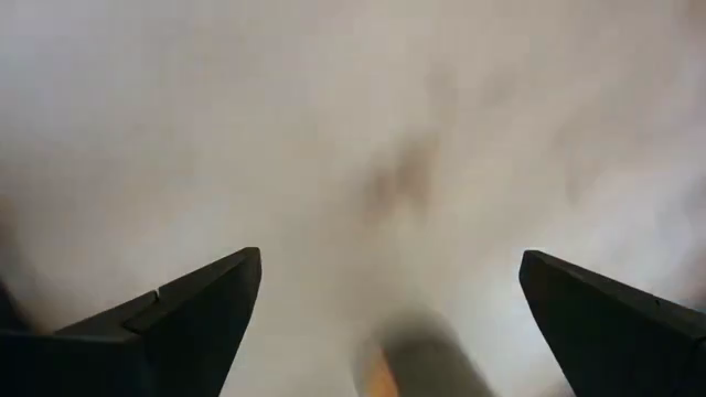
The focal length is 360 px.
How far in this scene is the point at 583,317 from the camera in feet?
0.26

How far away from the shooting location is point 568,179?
0.741ft

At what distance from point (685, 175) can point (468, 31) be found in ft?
0.62

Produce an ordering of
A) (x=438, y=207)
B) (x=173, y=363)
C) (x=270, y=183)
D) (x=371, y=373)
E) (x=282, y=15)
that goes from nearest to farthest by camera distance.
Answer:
(x=173, y=363)
(x=282, y=15)
(x=270, y=183)
(x=438, y=207)
(x=371, y=373)

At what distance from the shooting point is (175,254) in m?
0.20

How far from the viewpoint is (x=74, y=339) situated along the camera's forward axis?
0.05m

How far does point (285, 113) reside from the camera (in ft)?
0.61

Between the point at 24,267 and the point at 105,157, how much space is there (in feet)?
0.24

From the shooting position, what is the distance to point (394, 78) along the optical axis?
19.0 cm

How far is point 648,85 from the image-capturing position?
0.712ft

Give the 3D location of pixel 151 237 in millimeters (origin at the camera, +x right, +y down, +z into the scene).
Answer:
(-110, 19, 191)

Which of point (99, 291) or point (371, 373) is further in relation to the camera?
point (371, 373)

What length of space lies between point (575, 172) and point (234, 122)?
207 mm

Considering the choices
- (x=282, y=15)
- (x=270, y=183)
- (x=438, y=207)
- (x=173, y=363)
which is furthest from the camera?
(x=438, y=207)

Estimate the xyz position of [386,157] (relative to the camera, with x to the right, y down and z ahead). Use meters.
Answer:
(0.017, -0.025, 0.201)

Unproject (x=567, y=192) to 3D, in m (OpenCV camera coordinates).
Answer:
(0.136, -0.006, 0.229)

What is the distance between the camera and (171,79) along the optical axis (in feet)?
0.57

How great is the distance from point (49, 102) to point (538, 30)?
25.3 centimetres

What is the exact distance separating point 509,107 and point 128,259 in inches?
9.04

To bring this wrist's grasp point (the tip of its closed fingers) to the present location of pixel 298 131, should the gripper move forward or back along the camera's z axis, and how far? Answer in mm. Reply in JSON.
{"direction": "forward", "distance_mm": 80}

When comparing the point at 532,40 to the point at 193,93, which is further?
the point at 532,40

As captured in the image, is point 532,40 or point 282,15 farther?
point 532,40

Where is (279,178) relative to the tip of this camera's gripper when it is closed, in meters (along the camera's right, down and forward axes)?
(-0.052, -0.032, 0.085)

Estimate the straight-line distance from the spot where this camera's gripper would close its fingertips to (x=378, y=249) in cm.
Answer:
10.8

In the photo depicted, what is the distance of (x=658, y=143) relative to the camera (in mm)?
230

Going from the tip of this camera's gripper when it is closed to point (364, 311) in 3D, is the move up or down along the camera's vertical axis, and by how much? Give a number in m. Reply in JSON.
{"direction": "down", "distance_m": 0.051}

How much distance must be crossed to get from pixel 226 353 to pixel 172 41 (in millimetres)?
150
